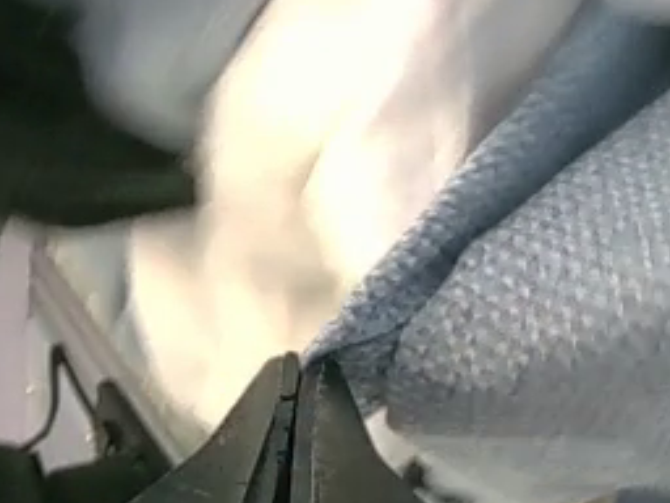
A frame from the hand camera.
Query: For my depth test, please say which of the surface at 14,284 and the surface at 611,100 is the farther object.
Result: The surface at 14,284.
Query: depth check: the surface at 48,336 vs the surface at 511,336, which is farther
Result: The surface at 48,336.
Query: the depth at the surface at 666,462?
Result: Approximately 6.0 in.
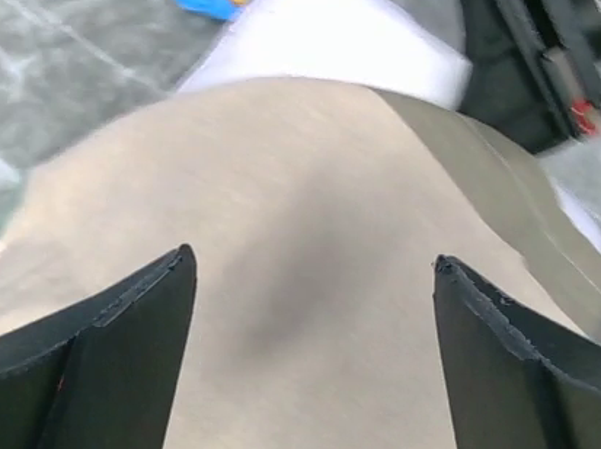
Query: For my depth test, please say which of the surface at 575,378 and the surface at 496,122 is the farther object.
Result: The surface at 496,122.
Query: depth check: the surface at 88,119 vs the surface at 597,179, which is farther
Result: The surface at 597,179.
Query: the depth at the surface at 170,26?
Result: Approximately 17.9 in.
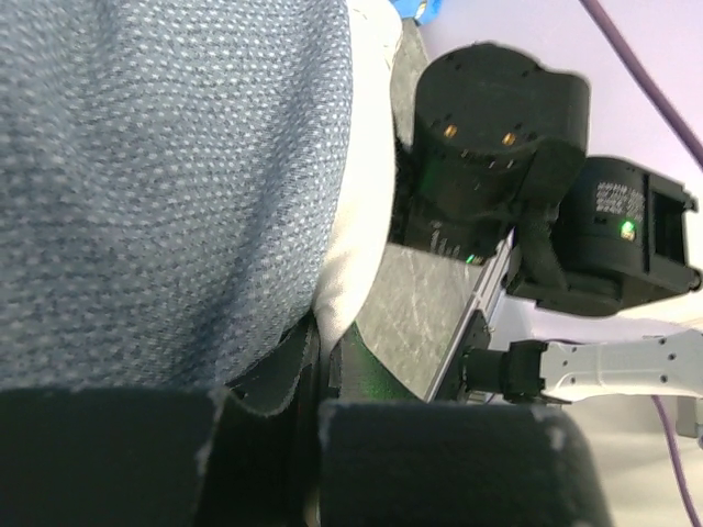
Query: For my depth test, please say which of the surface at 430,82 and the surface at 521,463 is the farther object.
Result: The surface at 430,82.
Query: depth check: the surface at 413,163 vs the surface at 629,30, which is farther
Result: The surface at 629,30.
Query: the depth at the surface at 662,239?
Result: Approximately 8.7 in.
